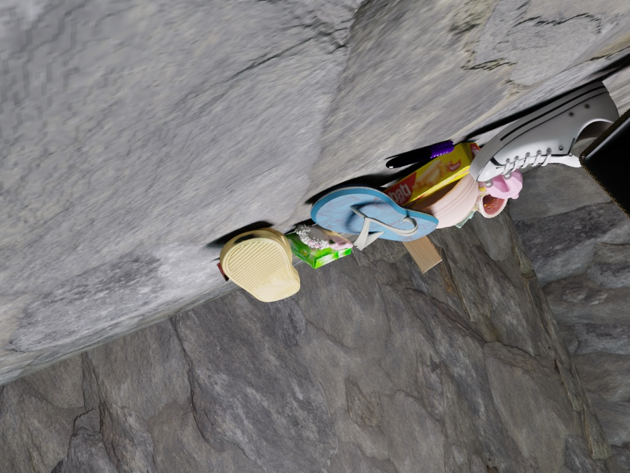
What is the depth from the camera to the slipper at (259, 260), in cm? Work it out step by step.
Edge pixels: (219, 269), (296, 269)
Real size across the line of sight: about 12.4 cm
Size in the image = 296 - 219 = 77 px
Focal length: about 610 px
Distance = focal length * real size / size in the image = 610 * 12.4 / 77 = 98.2 cm
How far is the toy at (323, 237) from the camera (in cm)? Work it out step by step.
Edge pixels: (295, 228), (352, 247)
Real size across the line of sight: about 11.3 cm
Size in the image = sqrt((352 - 295)^2 + (247 - 228)^2) = 60 px
Distance = focal length * real size / size in the image = 610 * 11.3 / 60 = 114.9 cm
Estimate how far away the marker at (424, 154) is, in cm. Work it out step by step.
Edge pixels: (385, 165), (454, 145)
Real size across the line of sight: about 9.7 cm
Size in the image = sqrt((454 - 385)^2 + (165 - 145)^2) = 72 px
Distance = focal length * real size / size in the image = 610 * 9.7 / 72 = 82.2 cm
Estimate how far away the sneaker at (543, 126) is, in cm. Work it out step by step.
Edge pixels: (474, 179), (616, 106)
Real size across the line of sight: about 24.1 cm
Size in the image = sqrt((616 - 474)^2 + (179 - 106)^2) = 160 px
Distance = focal length * real size / size in the image = 610 * 24.1 / 160 = 91.9 cm
